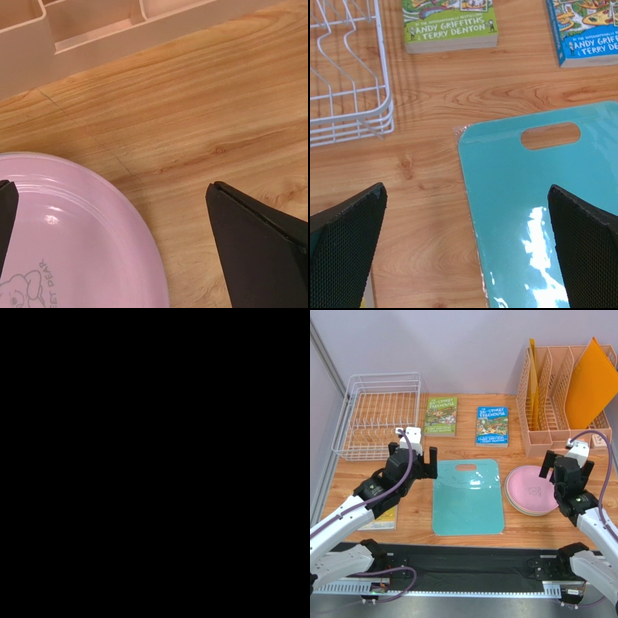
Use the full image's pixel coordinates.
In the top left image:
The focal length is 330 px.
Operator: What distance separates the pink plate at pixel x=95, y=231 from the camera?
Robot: 10.3 in
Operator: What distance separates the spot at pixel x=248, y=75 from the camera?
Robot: 12.7 in
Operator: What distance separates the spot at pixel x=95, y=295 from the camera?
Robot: 9.9 in
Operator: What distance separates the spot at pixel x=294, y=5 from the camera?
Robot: 13.8 in
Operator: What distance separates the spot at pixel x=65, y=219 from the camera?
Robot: 10.4 in
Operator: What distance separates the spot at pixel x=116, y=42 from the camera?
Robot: 11.0 in
